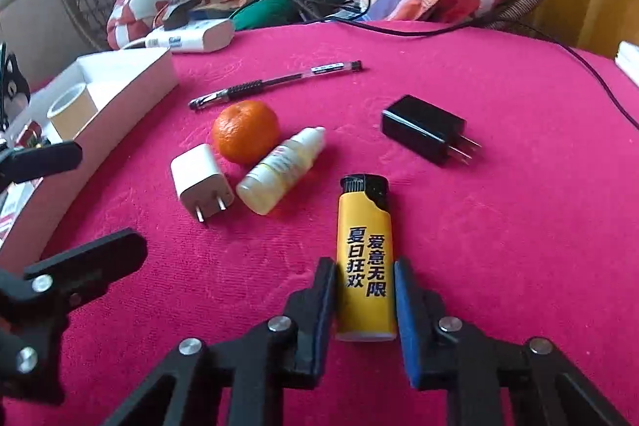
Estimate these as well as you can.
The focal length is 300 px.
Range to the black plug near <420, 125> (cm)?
16.3
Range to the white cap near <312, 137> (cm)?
15.8
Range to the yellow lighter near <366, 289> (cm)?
11.0
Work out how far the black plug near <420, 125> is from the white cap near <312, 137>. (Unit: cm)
6.0
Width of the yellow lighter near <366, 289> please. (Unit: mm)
23
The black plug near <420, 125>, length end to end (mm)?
55
